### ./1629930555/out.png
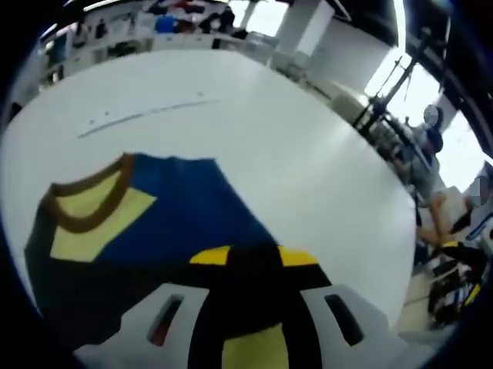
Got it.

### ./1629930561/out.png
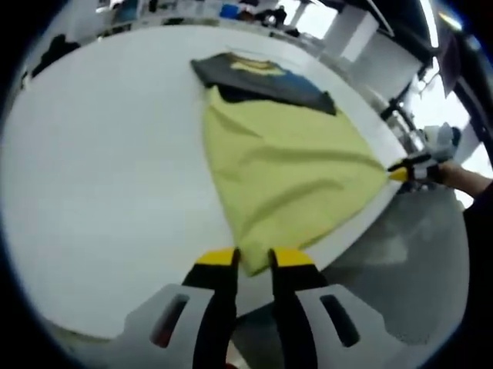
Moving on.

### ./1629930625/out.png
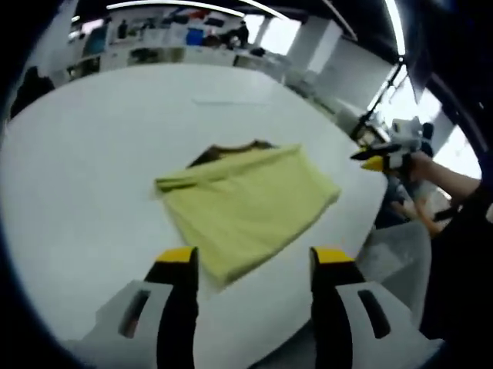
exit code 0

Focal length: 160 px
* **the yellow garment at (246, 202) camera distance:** 267 mm
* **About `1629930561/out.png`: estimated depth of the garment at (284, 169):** 179 mm
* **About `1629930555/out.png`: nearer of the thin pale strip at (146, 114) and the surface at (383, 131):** The thin pale strip at (146, 114)
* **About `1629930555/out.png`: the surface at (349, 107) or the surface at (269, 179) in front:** The surface at (269, 179)
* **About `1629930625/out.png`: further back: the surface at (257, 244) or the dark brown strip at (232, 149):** The dark brown strip at (232, 149)
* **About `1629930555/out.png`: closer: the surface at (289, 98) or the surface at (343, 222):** The surface at (343, 222)
